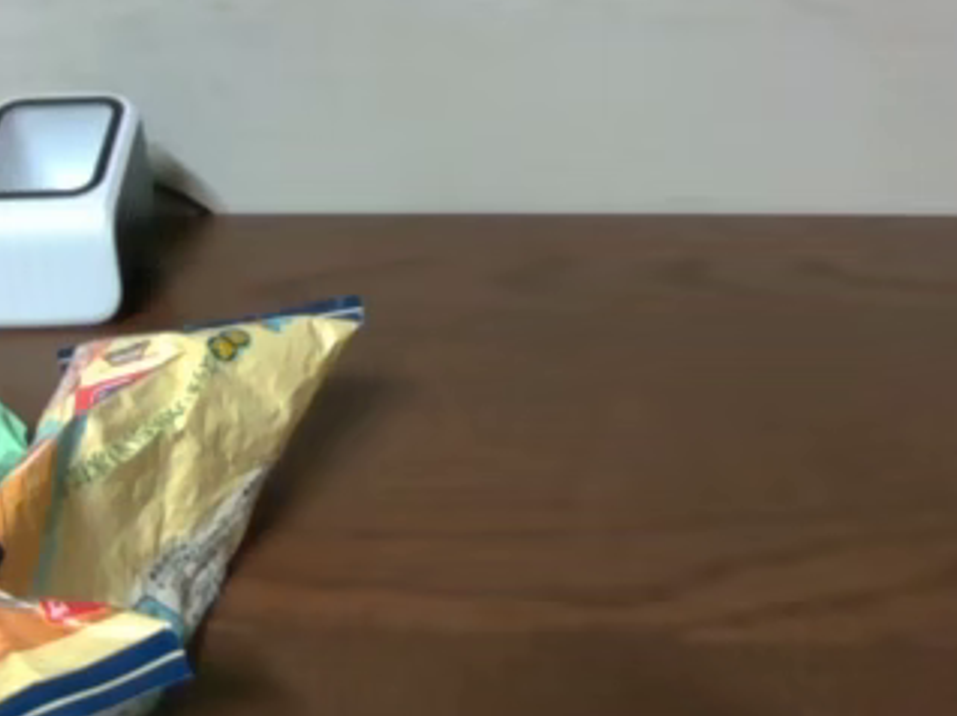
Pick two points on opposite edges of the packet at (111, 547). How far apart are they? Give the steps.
Physical span ≈ 7.6 cm
Opposite edges: (20, 465), (197, 624)
Span in the image = √((197 - 20)² + (624 - 465)²) = 238 px
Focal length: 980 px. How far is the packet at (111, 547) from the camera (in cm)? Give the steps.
Depth = focal length × physical span / span in the image = 980 × 7.6 / 238 = 31.3 cm
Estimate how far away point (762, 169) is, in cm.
59.5
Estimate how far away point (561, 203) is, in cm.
61.2
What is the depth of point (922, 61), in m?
0.557
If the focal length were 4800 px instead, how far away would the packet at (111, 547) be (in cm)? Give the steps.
Depth = focal length × physical span / span in the image = 4800 × 7.6 / 238 = 153.3 cm
